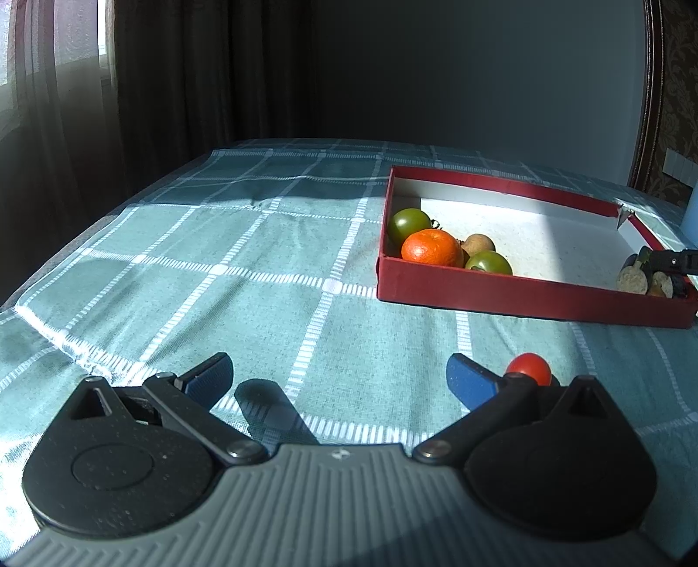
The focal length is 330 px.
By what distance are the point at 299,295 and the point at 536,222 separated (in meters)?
0.271

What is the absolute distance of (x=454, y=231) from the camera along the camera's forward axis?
0.287m

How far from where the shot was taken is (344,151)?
48.2 centimetres

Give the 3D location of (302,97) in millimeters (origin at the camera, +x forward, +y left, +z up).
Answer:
(1137, 150, 711)

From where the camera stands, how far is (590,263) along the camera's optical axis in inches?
9.80

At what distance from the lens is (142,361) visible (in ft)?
0.528

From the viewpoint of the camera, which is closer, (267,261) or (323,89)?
(267,261)

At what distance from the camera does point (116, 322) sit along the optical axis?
18.6cm

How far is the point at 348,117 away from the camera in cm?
118.6

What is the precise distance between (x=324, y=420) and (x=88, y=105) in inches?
31.71

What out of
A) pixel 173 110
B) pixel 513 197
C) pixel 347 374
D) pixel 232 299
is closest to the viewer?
pixel 347 374

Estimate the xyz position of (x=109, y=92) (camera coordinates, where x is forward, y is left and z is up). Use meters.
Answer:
(0.502, 0.521, 0.418)

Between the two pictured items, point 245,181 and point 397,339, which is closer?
point 397,339

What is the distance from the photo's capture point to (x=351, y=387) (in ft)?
0.518

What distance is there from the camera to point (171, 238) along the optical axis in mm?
281

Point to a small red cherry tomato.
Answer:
(528, 368)

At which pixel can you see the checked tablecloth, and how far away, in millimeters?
(261, 270), 241 millimeters

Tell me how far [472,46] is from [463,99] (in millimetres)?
211

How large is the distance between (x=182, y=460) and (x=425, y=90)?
1238 mm
